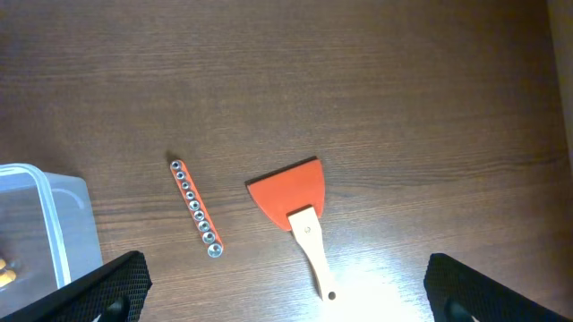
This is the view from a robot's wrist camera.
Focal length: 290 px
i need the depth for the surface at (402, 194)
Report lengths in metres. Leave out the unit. 0.402
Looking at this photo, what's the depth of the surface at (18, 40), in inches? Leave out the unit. 12.9
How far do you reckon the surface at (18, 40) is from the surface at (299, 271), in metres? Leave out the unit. 0.425
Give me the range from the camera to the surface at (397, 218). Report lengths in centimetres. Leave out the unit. 39.8
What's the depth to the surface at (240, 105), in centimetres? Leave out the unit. 36.8
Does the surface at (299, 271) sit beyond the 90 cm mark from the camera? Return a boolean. false
